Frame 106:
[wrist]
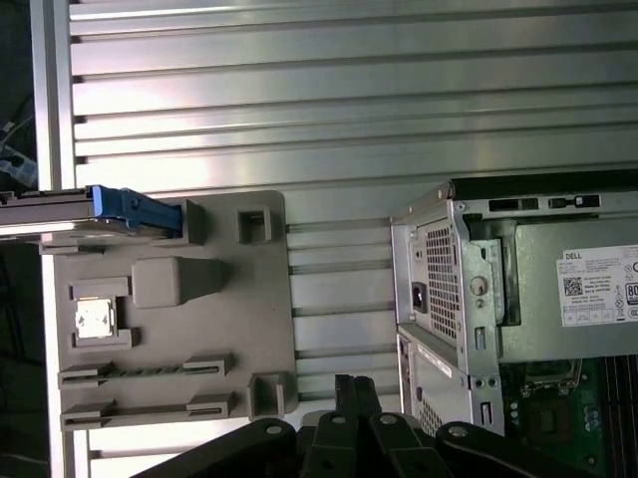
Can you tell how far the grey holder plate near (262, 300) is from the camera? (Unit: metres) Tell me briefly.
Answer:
About 0.363 m.
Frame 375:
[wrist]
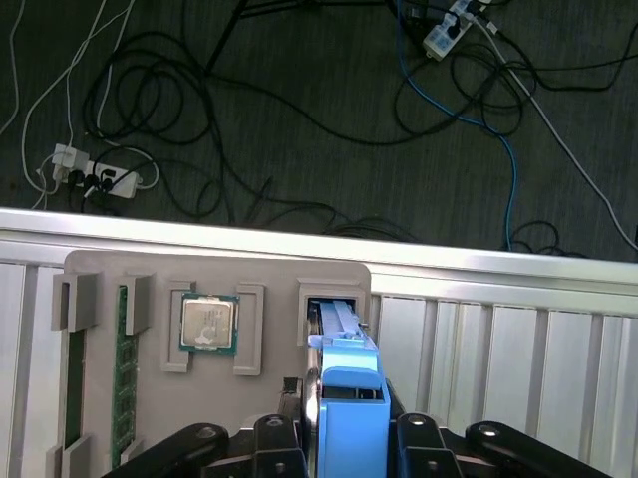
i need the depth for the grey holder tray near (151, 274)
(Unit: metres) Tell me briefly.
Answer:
Maybe 0.252 m.
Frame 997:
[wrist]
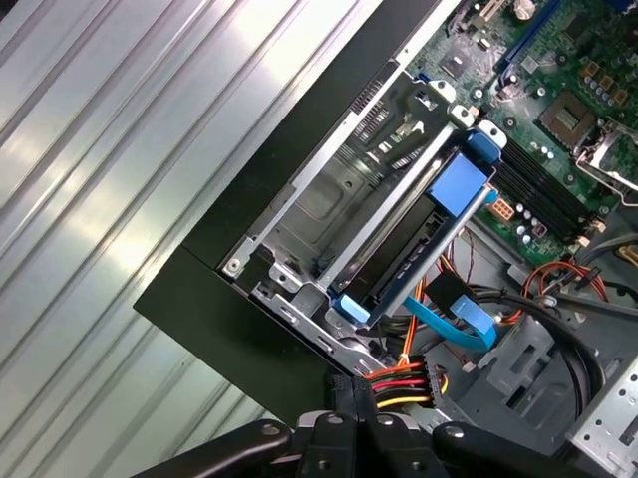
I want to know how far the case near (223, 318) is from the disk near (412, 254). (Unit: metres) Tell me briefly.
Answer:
0.099 m
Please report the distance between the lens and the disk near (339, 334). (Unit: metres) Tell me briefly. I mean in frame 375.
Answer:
I'd say 0.149 m.
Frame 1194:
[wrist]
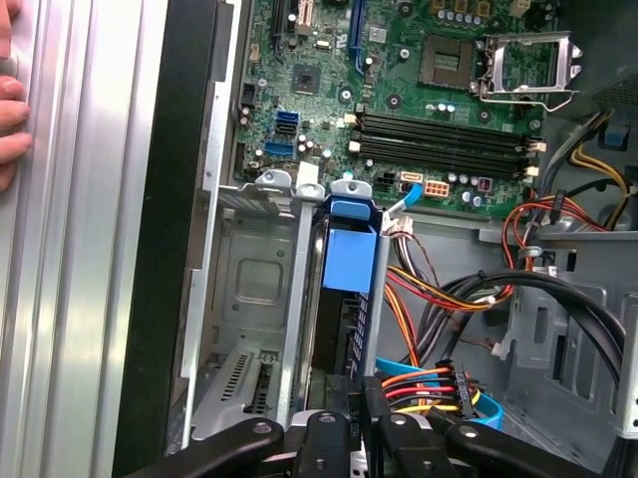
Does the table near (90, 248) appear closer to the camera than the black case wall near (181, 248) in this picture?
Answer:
no
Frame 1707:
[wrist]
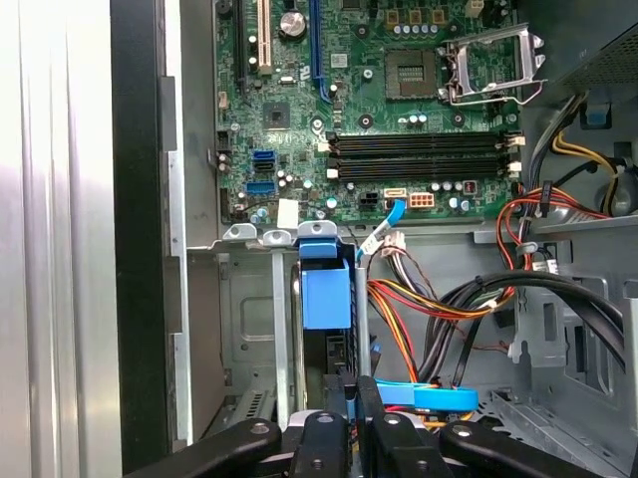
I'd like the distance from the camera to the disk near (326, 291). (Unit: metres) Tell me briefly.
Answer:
Looks like 0.179 m.
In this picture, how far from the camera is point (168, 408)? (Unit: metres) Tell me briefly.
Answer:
Depth: 0.162 m.
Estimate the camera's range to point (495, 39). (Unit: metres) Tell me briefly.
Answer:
Roughly 0.321 m from the viewpoint.
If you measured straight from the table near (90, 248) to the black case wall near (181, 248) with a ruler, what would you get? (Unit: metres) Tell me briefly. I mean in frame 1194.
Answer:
Approximately 0.220 m.
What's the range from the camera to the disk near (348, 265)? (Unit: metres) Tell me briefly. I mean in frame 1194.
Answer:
I'd say 0.177 m.
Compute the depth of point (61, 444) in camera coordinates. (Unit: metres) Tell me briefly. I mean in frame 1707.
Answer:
0.336 m, roughly.
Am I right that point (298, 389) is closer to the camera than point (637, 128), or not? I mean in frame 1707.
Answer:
yes
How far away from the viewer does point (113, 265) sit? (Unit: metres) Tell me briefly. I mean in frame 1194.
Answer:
Looks like 0.329 m.
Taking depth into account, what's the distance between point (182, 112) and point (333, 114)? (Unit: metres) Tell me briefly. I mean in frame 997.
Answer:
About 0.213 m, straight-line.
